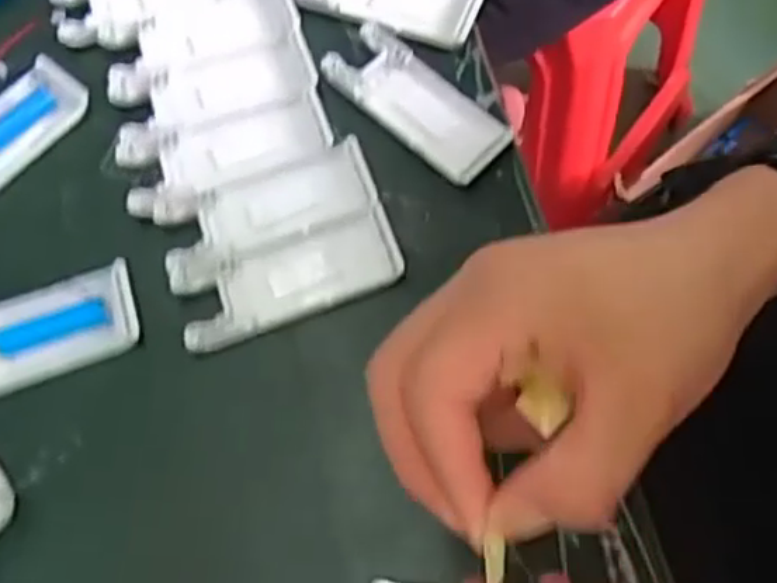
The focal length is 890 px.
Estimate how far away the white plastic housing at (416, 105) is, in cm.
46.2
